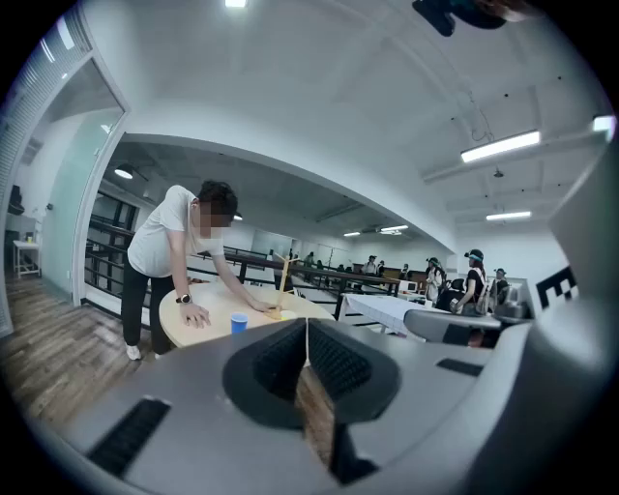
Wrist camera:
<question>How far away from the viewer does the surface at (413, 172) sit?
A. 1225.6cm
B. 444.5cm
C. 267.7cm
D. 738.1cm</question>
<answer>C.</answer>
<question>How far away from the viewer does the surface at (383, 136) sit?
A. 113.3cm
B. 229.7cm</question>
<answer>B.</answer>
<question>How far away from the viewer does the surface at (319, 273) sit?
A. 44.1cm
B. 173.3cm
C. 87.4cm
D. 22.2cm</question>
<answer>B.</answer>
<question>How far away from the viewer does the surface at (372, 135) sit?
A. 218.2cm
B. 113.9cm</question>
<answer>A.</answer>
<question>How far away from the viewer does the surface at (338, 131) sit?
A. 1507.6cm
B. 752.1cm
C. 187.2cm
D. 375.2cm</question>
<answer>C.</answer>
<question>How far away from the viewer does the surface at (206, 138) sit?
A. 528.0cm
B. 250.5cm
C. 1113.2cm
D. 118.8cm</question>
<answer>D.</answer>
